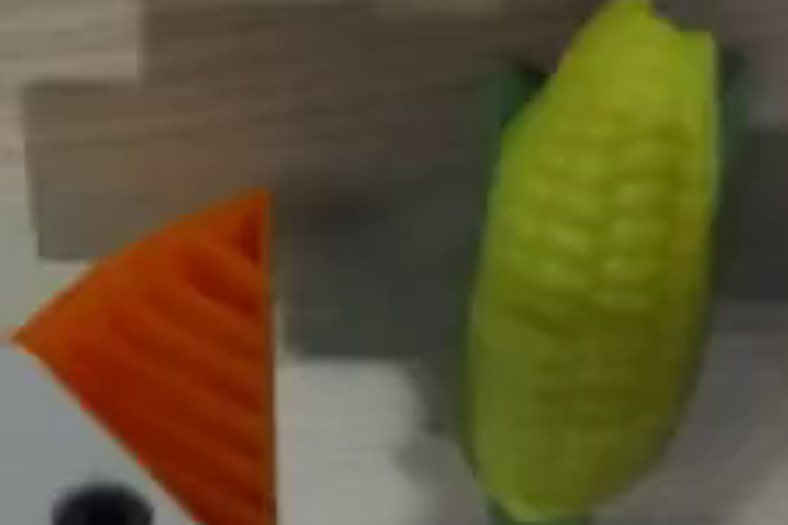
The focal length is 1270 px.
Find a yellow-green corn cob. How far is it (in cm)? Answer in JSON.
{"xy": [593, 292], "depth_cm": 16.0}
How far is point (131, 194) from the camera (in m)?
0.198
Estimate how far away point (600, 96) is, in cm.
15.7
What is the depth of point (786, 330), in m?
0.205
